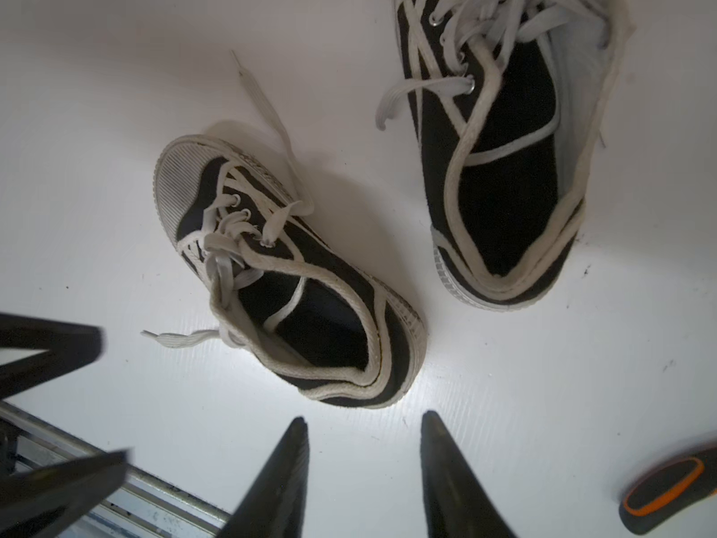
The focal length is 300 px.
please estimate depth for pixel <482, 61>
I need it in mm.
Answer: 142 mm.
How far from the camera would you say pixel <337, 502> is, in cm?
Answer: 26.2 cm, roughly.
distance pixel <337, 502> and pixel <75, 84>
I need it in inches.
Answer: Roughly 16.8 in.
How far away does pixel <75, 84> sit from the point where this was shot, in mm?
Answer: Its depth is about 277 mm.
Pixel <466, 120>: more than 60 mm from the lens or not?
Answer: yes
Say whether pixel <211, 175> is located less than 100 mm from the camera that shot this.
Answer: no
